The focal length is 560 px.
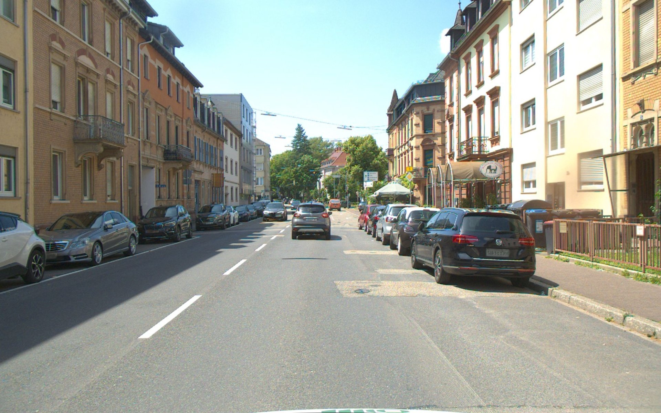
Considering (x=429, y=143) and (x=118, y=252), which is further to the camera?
(x=429, y=143)

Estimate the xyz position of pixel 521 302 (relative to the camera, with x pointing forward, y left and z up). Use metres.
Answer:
(8.99, -3.01, -1.53)

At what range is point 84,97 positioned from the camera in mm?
24313

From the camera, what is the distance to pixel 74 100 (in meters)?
23.0

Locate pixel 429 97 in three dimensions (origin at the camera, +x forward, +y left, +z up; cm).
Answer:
(5540, -927, 1001)

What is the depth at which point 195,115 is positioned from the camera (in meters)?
45.4

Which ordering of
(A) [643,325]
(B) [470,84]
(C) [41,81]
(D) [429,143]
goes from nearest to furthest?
1. (A) [643,325]
2. (C) [41,81]
3. (B) [470,84]
4. (D) [429,143]

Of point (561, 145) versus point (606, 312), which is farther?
point (561, 145)

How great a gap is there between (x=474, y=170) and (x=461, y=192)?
8.35 metres

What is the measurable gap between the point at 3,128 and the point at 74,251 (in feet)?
19.8

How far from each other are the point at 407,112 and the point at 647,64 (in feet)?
149

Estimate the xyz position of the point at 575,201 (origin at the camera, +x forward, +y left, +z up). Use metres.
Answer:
(20.70, -8.94, 0.07)

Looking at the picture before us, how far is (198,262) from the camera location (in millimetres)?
15071

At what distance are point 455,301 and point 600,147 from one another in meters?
11.9

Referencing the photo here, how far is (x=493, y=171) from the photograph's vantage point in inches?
1124

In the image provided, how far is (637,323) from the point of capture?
7.33 metres

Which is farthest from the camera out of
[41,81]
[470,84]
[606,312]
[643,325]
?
[470,84]

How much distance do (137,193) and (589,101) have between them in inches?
903

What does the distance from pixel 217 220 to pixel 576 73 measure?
2313 centimetres

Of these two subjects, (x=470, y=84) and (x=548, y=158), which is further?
(x=470, y=84)

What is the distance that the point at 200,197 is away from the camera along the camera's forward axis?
48109mm

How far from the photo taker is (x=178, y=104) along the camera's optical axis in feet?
133

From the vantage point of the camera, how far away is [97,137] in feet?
83.4
